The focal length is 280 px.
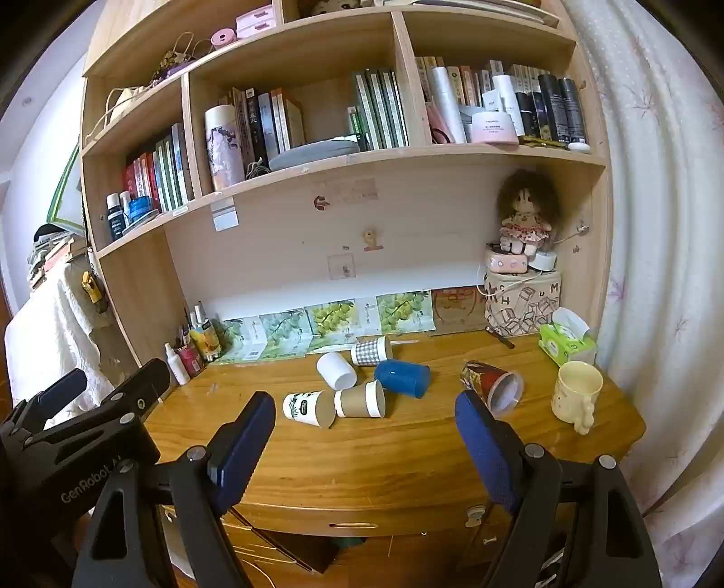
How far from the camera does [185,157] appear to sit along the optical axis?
46.6 centimetres

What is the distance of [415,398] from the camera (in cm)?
53.5

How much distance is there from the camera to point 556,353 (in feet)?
1.678

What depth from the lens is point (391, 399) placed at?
54.3 cm

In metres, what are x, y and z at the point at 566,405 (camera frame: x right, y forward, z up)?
(0.337, 0.367, -0.144)

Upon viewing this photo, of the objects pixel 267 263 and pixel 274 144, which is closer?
pixel 274 144

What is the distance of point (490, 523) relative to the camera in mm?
378

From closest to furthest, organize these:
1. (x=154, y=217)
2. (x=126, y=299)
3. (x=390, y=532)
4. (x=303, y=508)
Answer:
1. (x=303, y=508)
2. (x=390, y=532)
3. (x=154, y=217)
4. (x=126, y=299)

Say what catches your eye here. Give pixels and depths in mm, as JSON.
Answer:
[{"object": "green tissue pack", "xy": [565, 343], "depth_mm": 484}]

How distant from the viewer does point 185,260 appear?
29.11 inches

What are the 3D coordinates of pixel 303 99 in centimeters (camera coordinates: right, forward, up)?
(-15.8, 53.4, 55.8)

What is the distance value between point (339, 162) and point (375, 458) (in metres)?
0.467

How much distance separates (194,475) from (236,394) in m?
0.642

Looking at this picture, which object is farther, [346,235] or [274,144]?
[346,235]

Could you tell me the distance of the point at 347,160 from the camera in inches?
14.40

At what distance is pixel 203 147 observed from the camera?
0.374 m

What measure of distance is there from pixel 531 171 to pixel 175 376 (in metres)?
1.161

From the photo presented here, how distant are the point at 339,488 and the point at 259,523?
23.3 centimetres
